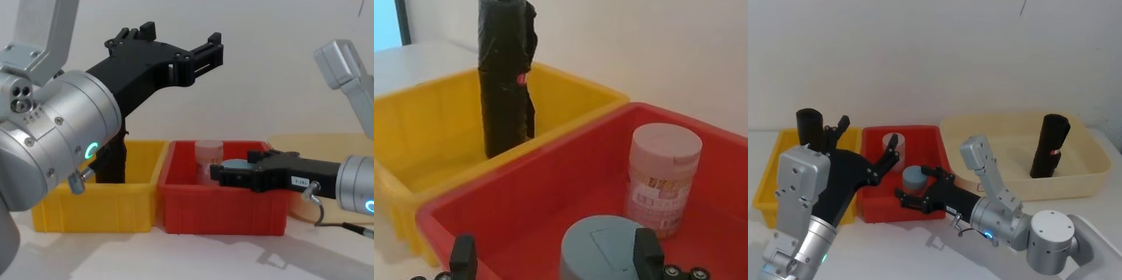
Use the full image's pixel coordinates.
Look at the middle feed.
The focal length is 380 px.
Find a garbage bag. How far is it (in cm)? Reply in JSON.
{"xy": [505, 74], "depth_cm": 33.6}
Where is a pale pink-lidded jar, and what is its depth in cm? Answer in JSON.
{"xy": [664, 175], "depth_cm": 26.3}
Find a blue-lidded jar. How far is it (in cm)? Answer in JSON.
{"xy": [601, 262], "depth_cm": 17.6}
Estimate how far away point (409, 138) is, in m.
0.40
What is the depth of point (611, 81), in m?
0.49
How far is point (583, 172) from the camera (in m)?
0.33
